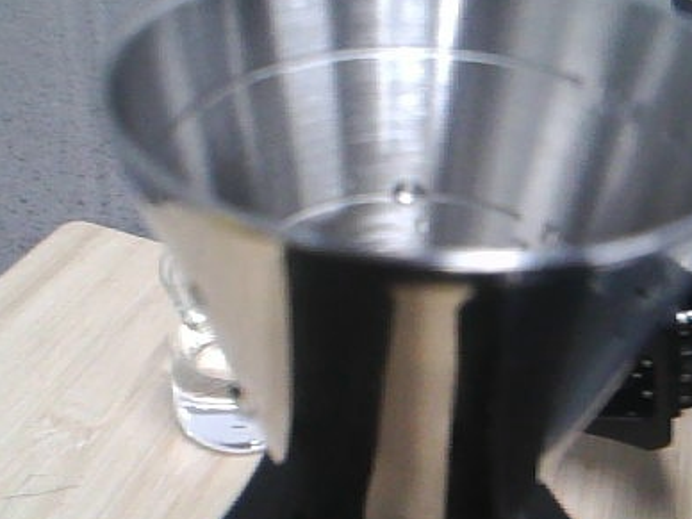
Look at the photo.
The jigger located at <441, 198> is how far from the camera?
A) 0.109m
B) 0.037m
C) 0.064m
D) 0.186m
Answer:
A
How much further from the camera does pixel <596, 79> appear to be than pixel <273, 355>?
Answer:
0.029m.
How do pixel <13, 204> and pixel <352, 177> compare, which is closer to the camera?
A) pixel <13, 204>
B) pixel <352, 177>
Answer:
B
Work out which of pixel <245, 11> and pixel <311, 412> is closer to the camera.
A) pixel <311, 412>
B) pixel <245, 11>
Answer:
A
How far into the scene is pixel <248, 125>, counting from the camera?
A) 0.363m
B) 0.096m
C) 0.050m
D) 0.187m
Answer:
B
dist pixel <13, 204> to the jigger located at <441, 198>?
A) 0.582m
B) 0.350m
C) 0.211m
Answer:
B
